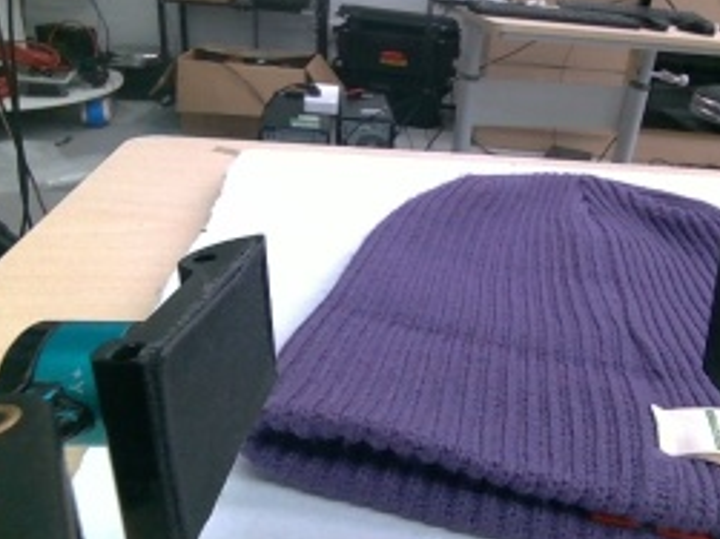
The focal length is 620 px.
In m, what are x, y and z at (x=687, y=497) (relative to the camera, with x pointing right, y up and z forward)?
(0.087, -0.061, 0.158)

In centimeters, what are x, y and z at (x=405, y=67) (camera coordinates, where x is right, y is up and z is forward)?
(21.0, 91.1, 276.6)

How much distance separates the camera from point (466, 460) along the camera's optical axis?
0.168m

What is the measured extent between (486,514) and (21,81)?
2734 mm

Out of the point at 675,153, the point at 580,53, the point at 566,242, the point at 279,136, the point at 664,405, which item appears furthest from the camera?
the point at 675,153

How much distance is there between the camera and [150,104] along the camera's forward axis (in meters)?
2.925

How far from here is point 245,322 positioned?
92 millimetres

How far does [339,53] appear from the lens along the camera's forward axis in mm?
2801

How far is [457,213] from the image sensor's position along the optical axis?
302 mm

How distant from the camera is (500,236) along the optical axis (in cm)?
29.3

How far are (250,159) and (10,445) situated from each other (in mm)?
375

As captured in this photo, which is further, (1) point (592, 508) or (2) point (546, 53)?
(2) point (546, 53)

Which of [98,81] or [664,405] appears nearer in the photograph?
[664,405]

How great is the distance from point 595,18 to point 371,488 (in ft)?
5.306

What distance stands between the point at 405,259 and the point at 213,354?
0.624ft

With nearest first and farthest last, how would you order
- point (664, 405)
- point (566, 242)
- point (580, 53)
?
point (664, 405) → point (566, 242) → point (580, 53)

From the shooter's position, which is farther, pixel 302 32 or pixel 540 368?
pixel 302 32

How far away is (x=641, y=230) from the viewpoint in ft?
0.992

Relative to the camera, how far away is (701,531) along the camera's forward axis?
0.154 m

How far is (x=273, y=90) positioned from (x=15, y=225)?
1.056 metres

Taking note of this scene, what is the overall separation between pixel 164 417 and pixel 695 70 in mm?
2975

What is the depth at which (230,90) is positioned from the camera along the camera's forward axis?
246.4 centimetres

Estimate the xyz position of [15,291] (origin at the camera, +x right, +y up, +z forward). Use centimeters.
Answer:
(-15.5, -0.9, 30.3)
